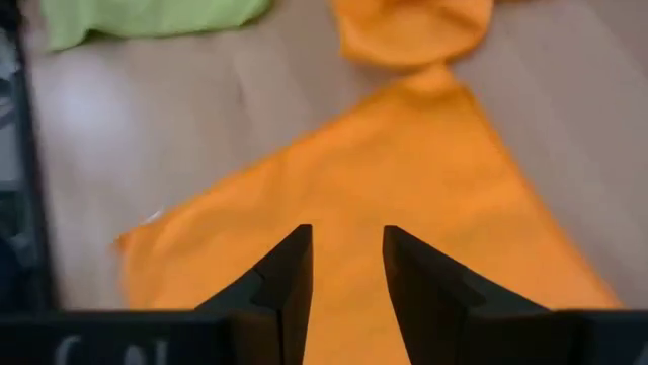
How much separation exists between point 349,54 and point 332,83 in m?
0.034

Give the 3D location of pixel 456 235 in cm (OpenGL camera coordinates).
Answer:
(8.2, -3.2, -20.3)

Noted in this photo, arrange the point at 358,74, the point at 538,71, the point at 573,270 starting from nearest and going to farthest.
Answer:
the point at 573,270 < the point at 538,71 < the point at 358,74

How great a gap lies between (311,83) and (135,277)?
0.211 meters

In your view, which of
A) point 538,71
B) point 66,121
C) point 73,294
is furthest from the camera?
point 66,121

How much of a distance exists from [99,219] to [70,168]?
69 mm

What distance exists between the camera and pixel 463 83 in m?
0.219

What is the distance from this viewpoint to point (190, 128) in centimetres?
28.4

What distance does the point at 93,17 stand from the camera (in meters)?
0.318

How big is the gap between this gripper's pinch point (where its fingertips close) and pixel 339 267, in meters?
0.119

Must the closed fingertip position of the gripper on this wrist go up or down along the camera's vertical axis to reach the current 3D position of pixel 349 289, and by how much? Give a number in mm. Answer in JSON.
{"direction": "down", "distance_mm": 51}

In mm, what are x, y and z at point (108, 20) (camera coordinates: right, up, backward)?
(-209, 158, -316)

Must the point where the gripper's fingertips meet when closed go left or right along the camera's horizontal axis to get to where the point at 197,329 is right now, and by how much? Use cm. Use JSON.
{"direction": "left", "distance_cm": 2.4}

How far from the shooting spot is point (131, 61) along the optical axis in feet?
1.051

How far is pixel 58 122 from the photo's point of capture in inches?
13.39

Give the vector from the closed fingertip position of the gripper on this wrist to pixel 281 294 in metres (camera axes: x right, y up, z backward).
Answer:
(-0.018, -0.002, 0.049)

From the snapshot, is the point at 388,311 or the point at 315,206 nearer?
the point at 388,311

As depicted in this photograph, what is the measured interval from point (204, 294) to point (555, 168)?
0.829ft

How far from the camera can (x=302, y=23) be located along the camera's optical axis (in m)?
0.266

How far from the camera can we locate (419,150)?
0.220 metres

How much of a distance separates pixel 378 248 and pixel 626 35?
7.69 inches

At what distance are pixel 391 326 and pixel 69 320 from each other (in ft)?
0.659

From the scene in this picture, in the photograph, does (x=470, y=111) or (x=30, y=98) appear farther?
(x=30, y=98)

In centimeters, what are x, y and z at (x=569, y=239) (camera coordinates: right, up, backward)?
(14.0, -3.2, -18.6)

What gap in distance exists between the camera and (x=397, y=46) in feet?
0.746

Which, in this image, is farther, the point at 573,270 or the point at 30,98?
the point at 30,98

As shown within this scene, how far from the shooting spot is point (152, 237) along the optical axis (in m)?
0.266
